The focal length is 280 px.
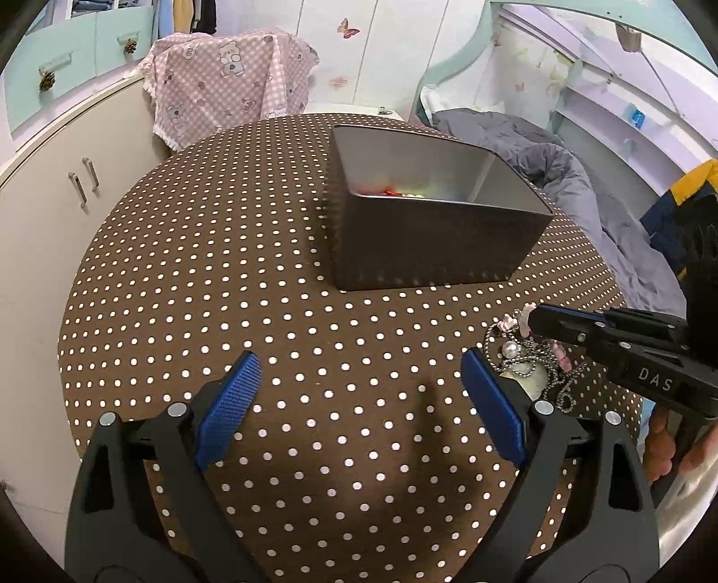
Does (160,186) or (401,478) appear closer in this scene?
(401,478)

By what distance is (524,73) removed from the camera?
4.067 ft

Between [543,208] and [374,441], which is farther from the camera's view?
[543,208]

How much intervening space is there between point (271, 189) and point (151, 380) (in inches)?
6.89

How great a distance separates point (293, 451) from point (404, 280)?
0.116 meters

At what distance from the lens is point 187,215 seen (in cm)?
18.5

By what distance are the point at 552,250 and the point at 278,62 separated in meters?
0.888

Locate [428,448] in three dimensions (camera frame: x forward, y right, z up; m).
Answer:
(0.113, 0.033, -0.082)

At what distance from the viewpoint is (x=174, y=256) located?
0.158 meters

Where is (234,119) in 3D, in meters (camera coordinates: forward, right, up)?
(0.760, -0.429, 0.539)

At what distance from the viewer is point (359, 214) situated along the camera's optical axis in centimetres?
12.3

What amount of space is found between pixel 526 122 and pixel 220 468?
1850 millimetres

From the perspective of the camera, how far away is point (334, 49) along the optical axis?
3.728ft

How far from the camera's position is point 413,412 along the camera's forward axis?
0.124m

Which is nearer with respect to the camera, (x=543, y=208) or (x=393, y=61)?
(x=543, y=208)

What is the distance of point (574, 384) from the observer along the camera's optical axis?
143mm

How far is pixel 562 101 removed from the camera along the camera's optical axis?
4.401 feet

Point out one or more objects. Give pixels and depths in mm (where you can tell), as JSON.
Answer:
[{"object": "dark rectangular box", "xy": [440, 242], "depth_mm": 147}, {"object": "white cabinet", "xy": [54, 211]}, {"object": "round table", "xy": [202, 278], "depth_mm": 151}, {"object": "pink checked cloth", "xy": [229, 85], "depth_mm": 670}]
